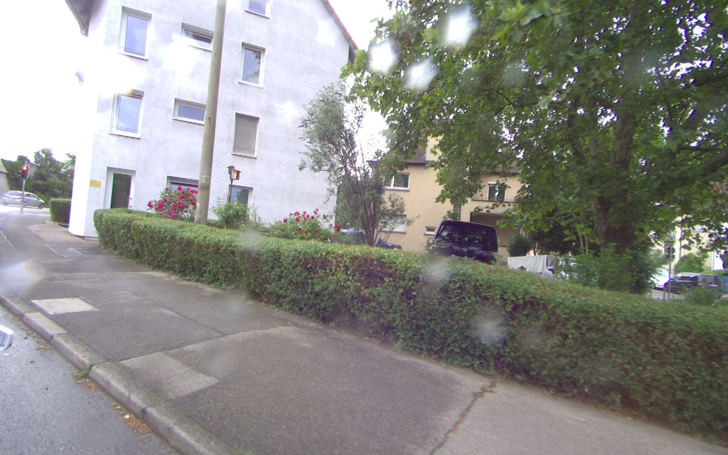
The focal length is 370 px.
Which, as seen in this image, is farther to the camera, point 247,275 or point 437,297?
point 247,275

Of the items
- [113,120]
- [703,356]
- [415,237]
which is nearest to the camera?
[703,356]

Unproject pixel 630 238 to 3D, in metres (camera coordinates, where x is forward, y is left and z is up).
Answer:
(8.10, -5.74, -0.02)

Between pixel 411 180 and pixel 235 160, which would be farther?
pixel 411 180

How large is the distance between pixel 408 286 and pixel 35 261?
815cm

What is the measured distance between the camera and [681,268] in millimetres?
34473

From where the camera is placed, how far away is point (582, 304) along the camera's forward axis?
11.1ft

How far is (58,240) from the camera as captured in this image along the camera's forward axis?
1159 centimetres

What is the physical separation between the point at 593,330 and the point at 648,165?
13.1 ft

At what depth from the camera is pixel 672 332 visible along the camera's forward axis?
3.08 meters

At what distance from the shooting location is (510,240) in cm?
2752

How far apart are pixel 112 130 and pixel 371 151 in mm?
10403

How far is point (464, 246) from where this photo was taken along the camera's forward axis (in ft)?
32.0

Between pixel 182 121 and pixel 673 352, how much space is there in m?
15.0

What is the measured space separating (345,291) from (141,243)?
594 cm

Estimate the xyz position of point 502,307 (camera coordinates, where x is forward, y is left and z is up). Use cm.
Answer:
(373, -136, -67)

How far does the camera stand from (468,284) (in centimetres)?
389

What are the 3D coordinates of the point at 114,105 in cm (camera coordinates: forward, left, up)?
(1315, 882, 446)

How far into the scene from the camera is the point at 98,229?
36.7ft

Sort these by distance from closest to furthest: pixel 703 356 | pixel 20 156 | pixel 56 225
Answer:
pixel 703 356 < pixel 56 225 < pixel 20 156

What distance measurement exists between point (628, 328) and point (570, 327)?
0.44m

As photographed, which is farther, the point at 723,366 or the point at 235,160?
the point at 235,160

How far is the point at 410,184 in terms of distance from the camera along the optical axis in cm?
2730
